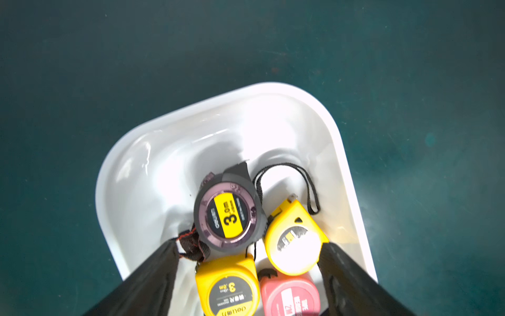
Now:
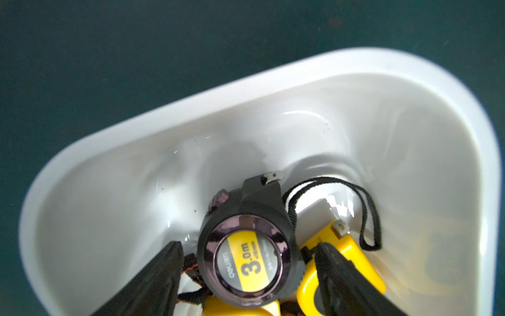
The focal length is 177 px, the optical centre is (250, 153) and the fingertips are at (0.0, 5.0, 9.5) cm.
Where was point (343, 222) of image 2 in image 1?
[295, 195]
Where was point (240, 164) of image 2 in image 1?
[222, 157]
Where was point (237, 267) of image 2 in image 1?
[221, 220]
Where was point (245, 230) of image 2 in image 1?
[225, 192]
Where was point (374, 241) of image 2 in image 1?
[317, 208]
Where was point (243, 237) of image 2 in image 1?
[224, 197]
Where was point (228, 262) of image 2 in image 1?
[214, 216]
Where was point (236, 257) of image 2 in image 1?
[220, 212]
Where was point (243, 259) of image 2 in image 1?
[225, 213]
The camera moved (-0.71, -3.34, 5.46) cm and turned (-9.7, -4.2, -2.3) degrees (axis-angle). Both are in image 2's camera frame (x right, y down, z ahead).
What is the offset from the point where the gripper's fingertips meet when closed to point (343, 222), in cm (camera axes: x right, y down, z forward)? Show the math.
In image 1: (295, 195)
Lens distortion: small
With the camera's turn undone = (295, 195) rotated by (9.7, 4.2, 2.3) degrees = (307, 167)
Parallax in y = 167 - 222 = -55 px
Pixels from centre = 167 - 153 = 14 px
Depth = (focal length · move down - pixels from centre · move ahead) / parallax = (177 · (-3.34) - 14 · 5.46) / (-55) = (-591.18 - 76.44) / (-55) = -667.62 / (-55) = 12.1 cm
Right of the camera ≈ 6.4 cm
Down from the camera ≈ 4.4 cm
From the fingertips = (right, down, depth) - fingertips = (6.4, 4.4, 12.1) - (0.0, 5.0, 9.5) = (6.4, -0.6, 2.6) cm
Between the fingers? no
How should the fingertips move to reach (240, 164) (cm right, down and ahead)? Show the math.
In image 1: (222, 157)
Lens distortion: small
With the camera's turn undone = (222, 157) rotated by (9.7, 4.2, 2.3) degrees = (235, 126)
Parallax in y = 126 - 164 = -38 px
Pixels from centre = 126 - 153 = -27 px
Depth = (focal length · move down - pixels from centre · move ahead) / parallax = (177 · (-3.34) - (-27) · 5.46) / (-38) = (-591.18 - (-147.42)) / (-38) = -443.76 / (-38) = 11.7 cm
Right of the camera = (x - centre x) · depth / focal length = (240 - 250) · 11.7 / 177 = -0.7 cm
Down from the camera = (y - centre y) · depth / focal length = (164 - 153) · 11.7 / 177 = 0.7 cm
From the fingertips = (right, down, depth) - fingertips = (-0.7, 0.7, 11.7) - (0.0, 5.0, 9.5) = (-0.7, -4.3, 2.2) cm
Between the fingers? no
